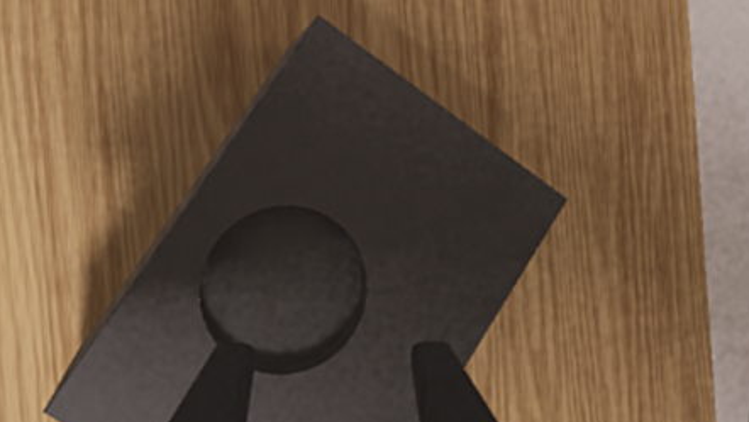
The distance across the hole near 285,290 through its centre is 4.0cm.
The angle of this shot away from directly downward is 16°.
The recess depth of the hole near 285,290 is 0.6cm.
